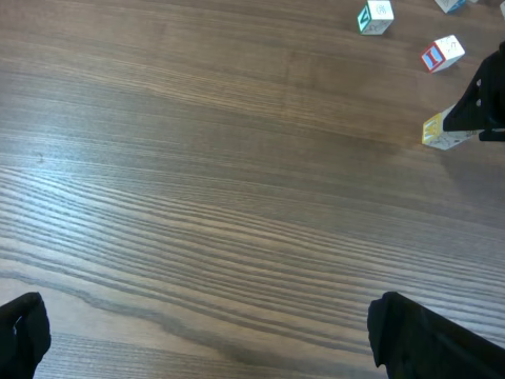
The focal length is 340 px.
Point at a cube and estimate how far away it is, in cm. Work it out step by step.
Position in the image: (376, 16)
Edges: (358, 17), (392, 17)
Apparent size = 392 − 358 = 34 px
Physical size ≈ 4.2 cm
Depth = focal length × physical size ÷ apparent size = 340 × 4.2 ÷ 34 = 42.0 cm
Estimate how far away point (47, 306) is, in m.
0.334
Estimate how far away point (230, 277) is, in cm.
35.7
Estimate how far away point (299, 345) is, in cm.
34.5
